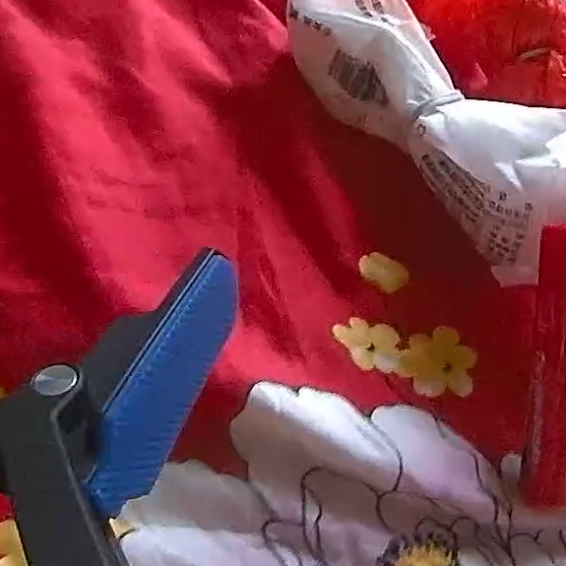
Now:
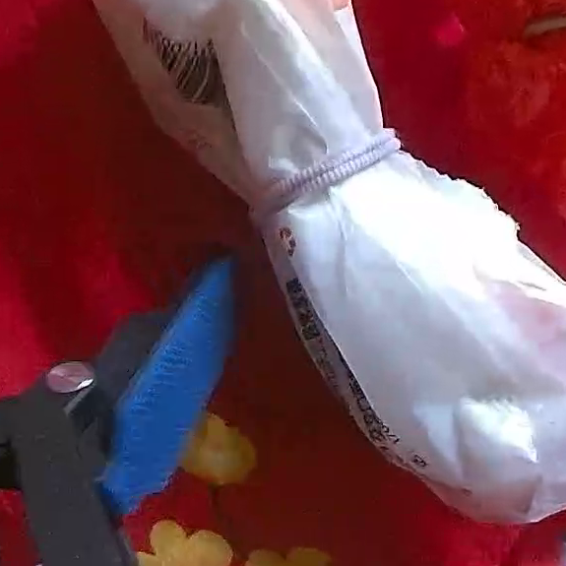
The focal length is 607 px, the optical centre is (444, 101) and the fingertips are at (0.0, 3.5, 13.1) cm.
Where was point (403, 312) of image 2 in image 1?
[480, 134]
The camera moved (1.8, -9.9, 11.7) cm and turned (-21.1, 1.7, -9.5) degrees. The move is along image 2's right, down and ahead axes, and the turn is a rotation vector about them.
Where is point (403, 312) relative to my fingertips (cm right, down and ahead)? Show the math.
Same point in image 1: (480, 134)
Lens distortion: small
Corrected for the turn = (480, 134) rotated by (21.1, -1.7, 9.5) degrees = (476, -91)
Shift in y = -91 − 312 = -403 px
Pixels from centre = -91 − 101 = -192 px
Depth = (focal length × move down − pixels from centre × move ahead) ÷ shift = (607 × (-9.9) − (-192) × 11.7) ÷ (-403) = (-6009.3 − (-2246.4)) ÷ (-403) = -3762.9 ÷ (-403) = 9.3 cm
Right of the camera ≈ -0.6 cm
Down from the camera ≈ 3.4 cm
Offset = (right, down, depth) − fingertips = (-0.6, 3.4, 9.3) − (0.0, 3.5, 13.1) = (-0.6, -0.1, -3.8) cm
Is that point where the fingertips would close? maybe
